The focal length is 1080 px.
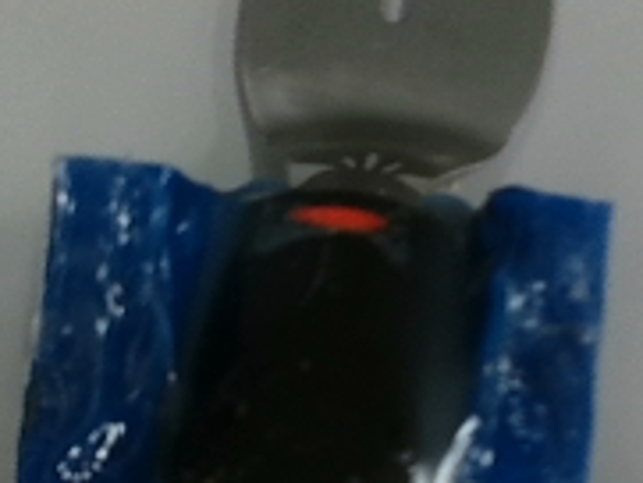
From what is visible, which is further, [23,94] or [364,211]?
[23,94]

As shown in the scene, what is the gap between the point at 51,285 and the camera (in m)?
0.10

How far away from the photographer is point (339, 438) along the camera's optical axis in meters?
0.09

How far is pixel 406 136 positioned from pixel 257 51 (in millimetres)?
25

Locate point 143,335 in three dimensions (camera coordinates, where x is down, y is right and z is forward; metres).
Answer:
(0.008, -0.015, 0.093)

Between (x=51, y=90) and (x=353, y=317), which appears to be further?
(x=51, y=90)

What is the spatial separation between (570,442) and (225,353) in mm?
30

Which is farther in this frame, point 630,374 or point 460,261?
point 630,374

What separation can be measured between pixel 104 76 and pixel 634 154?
73 millimetres

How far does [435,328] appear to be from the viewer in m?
0.10

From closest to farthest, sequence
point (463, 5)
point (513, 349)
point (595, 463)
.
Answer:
point (513, 349) → point (595, 463) → point (463, 5)

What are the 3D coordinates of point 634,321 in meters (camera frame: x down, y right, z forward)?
(0.010, 0.040, 0.137)

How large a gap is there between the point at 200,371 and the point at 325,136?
0.06 meters

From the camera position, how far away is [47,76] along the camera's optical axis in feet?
0.51

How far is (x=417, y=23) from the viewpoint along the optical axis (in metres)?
0.15

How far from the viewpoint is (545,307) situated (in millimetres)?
92

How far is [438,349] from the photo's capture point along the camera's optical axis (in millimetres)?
94

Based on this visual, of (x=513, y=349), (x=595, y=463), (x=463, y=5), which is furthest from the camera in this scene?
(x=463, y=5)

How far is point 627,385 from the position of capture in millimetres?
135

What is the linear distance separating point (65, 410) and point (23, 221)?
0.197 ft

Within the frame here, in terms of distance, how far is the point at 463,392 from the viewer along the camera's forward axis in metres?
0.09

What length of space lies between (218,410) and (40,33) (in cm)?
8.6

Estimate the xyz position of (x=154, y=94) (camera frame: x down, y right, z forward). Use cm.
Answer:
(-2.0, -2.3, 15.3)
